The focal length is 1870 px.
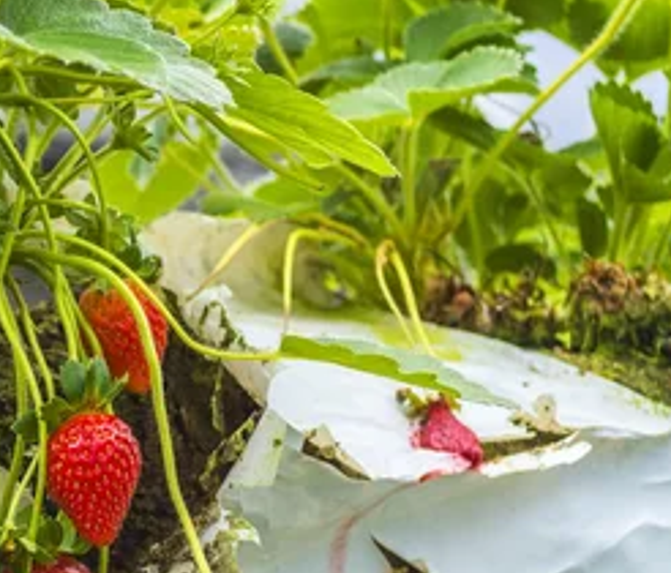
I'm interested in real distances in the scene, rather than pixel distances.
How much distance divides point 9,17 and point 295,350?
16cm

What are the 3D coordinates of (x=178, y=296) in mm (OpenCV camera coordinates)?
(-62, 4, 740)

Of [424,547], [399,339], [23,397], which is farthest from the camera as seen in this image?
[399,339]

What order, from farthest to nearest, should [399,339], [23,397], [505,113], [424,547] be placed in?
[505,113] → [399,339] → [424,547] → [23,397]

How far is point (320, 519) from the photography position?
733 mm

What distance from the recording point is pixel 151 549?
70cm

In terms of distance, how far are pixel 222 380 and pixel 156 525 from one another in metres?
0.06

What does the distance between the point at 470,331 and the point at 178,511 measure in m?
0.32

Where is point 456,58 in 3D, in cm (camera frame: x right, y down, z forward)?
(6, -11, 91)

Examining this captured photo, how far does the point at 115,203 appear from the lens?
1046mm

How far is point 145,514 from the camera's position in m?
0.71

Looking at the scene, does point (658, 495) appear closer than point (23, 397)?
No

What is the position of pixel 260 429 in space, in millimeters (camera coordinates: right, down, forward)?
(-27, 52, 684)

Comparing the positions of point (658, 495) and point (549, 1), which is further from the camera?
point (549, 1)

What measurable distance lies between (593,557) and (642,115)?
291mm

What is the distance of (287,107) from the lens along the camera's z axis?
64cm

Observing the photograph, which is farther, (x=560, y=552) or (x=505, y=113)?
(x=505, y=113)

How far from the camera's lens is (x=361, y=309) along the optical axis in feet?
3.17

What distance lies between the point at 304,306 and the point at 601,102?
0.19m

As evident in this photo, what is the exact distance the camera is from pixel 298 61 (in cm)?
111

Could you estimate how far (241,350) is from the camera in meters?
0.71

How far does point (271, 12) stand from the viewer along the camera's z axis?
0.79 metres

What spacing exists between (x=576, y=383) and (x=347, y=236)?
0.50 feet
